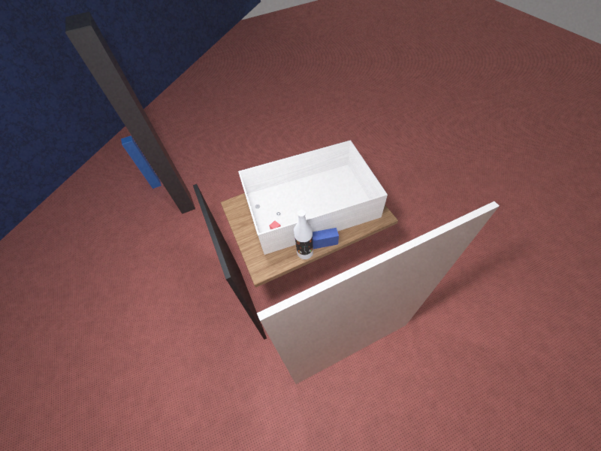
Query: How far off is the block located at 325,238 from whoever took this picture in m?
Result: 1.33 metres.
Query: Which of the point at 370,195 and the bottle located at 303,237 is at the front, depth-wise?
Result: The bottle located at 303,237.
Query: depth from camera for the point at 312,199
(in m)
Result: 1.55 metres.
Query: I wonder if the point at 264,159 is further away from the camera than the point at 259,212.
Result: Yes.
